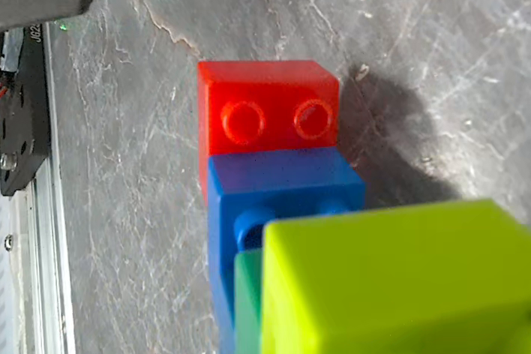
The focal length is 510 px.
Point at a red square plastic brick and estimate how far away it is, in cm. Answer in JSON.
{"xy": [265, 103], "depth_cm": 11.5}
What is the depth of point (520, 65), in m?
0.105
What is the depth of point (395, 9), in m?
0.130
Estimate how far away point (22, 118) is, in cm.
32.2
